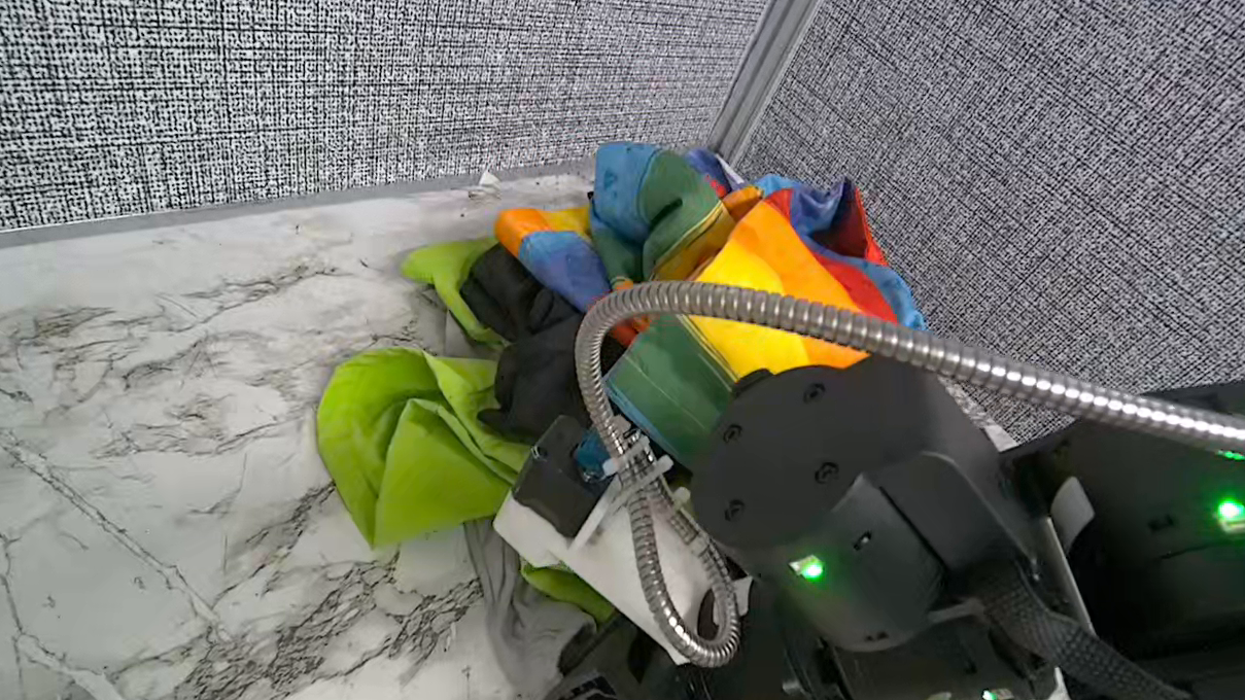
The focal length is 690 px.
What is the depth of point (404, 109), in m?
0.580
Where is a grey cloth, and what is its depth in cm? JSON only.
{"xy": [533, 625], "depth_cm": 38.5}
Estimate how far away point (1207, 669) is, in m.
0.165
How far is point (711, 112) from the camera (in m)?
0.851
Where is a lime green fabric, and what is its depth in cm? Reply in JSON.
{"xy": [423, 470], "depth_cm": 36.8}
